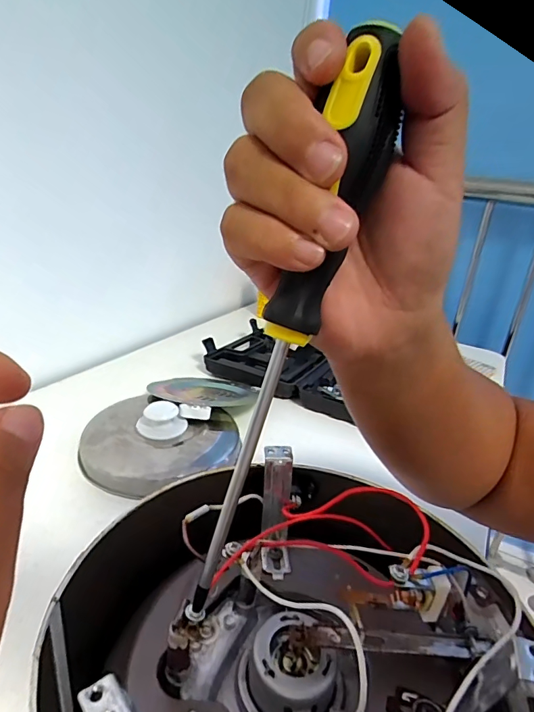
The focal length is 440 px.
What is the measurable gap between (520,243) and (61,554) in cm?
111.3

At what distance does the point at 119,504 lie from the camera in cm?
44.5

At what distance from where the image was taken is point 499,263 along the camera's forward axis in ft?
3.508

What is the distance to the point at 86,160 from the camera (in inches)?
20.63

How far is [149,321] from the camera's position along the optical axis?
2.667 ft

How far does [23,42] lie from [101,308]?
17.03 inches

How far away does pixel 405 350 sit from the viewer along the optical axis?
180 millimetres

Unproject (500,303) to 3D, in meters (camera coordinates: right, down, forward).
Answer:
(0.594, -0.133, 1.120)

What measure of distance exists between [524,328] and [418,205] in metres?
1.149

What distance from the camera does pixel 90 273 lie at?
2.348ft

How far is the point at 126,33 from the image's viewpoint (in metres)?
0.340

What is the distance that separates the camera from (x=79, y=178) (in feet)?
1.820

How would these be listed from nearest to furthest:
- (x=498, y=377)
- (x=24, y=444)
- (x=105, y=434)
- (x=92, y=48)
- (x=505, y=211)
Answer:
1. (x=24, y=444)
2. (x=92, y=48)
3. (x=105, y=434)
4. (x=498, y=377)
5. (x=505, y=211)

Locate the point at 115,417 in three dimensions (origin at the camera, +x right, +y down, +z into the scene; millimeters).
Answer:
(-185, 75, 538)

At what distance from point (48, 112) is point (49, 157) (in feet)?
0.221

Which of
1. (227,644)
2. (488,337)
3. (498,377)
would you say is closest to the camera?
(227,644)

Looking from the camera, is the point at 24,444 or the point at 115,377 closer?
the point at 24,444

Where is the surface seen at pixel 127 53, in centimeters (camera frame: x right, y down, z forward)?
(-11.4, -24.8, 36.1)

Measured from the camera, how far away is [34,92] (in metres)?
0.451

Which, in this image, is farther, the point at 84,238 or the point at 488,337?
the point at 488,337

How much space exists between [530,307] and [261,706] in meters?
1.149

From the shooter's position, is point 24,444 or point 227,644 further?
point 227,644

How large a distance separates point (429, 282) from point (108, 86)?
1.301ft
